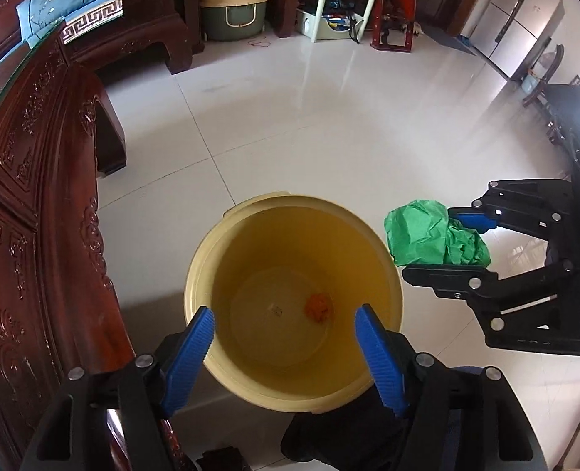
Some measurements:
which farther the yellow bin @ (x=201, y=267) or the spot at pixel (x=322, y=298):
The spot at pixel (x=322, y=298)
the pale tiled floor @ (x=284, y=113) camera distance:
80.7 cm
camera-to-crumpled green paper ball @ (x=430, y=238) distance:
13.7 cm
depth margin the spot at pixel (x=410, y=301) over the spot at pixel (x=410, y=214):
45.4 cm
